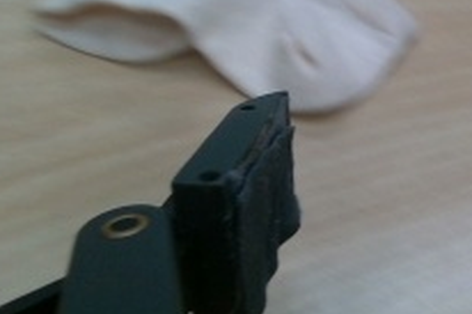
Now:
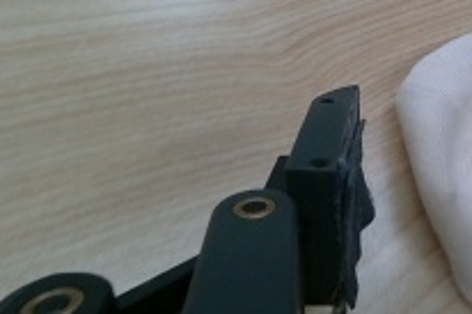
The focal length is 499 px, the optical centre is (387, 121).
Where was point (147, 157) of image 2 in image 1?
[421, 16]
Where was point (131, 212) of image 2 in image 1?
[418, 37]
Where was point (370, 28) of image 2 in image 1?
out of view
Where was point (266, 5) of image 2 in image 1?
out of view
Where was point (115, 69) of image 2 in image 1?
out of view
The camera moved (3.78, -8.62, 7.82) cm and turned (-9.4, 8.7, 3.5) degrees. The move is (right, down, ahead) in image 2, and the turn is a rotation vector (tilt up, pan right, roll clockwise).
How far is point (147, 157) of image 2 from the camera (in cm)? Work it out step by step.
In image 1: (421, 16)
Lens distortion: small
Without the rotation = (421, 16) rotated by (9.4, -8.7, -3.5) degrees = (335, -73)
Shift in y = -73 - 157 = -230 px
Pixels from centre = -73 - 121 = -194 px
Depth = (focal length * move down - pixels from centre * move ahead) / shift = (499 * (-8.62) - (-194) * 7.82) / (-230) = (-4301.38 - (-1517.08)) / (-230) = -2784.3 / (-230) = 12.1 cm
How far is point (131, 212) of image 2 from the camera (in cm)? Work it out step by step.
In image 1: (418, 37)
Lens distortion: small
Without the rotation = (418, 37) rotated by (9.4, -8.7, -3.5) degrees = (334, -50)
Shift in y = -50 - 212 = -262 px
Pixels from centre = -50 - 121 = -171 px
Depth = (focal length * move down - pixels from centre * move ahead) / shift = (499 * (-8.62) - (-171) * 7.82) / (-262) = (-4301.38 - (-1337.22)) / (-262) = -2964.16 / (-262) = 11.3 cm
